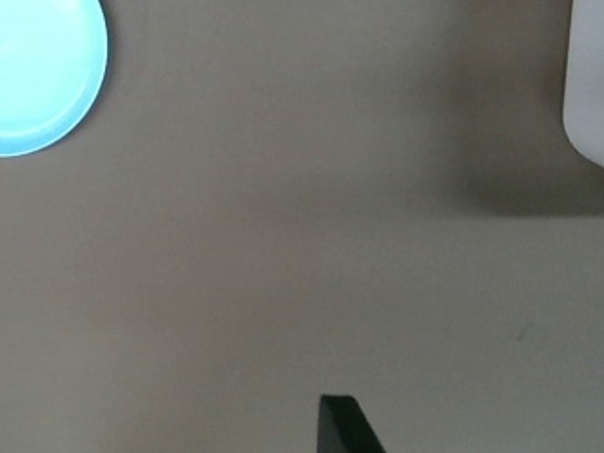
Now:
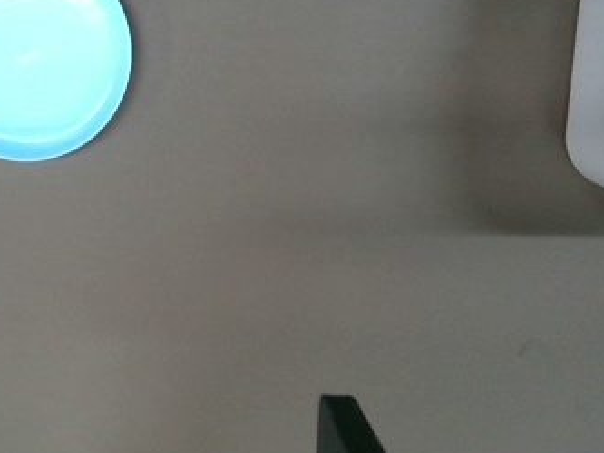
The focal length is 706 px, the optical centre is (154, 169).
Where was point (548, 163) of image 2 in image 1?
[545, 142]
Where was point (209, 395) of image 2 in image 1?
[201, 389]
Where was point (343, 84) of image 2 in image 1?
[330, 66]
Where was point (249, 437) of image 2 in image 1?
[243, 429]
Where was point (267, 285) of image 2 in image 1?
[257, 275]
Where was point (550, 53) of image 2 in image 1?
[546, 27]
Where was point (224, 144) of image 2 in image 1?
[207, 132]
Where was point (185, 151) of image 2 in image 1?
[168, 140]
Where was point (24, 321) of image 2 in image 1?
[9, 319]
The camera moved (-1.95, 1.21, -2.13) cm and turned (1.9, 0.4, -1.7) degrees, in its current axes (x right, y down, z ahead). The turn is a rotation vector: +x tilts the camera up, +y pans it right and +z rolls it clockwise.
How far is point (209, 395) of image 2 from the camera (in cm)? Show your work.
Match in image 1: (201, 389)
Lens distortion: small
Without the rotation = (201, 389) rotated by (-1.9, -0.4, 1.7) degrees = (190, 416)
Parallax in y = 416 − 395 = 21 px
Pixels from centre = 416 − 169 = 247 px
Depth = (focal length × move down − pixels from centre × move ahead) ÷ parallax = (706 × 1.21 − 247 × (-2.13)) ÷ 21 = (854.26 − (-526.11)) ÷ 21 = 1380.37 ÷ 21 = 65.7 cm
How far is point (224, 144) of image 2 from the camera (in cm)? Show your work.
Match in image 1: (207, 132)
Lens distortion: small
Without the rotation = (207, 132) rotated by (-1.9, -0.4, 1.7) degrees = (203, 157)
Parallax in x = 203 − 224 = -21 px
Pixels from centre = 203 − 154 = 49 px
Depth = (focal length × move right − pixels from centre × move ahead) ÷ parallax = (706 × (-1.95) − 49 × (-2.13)) ÷ (-21) = (-1376.7 − (-104.37)) ÷ (-21) = -1272.33 ÷ (-21) = 60.6 cm
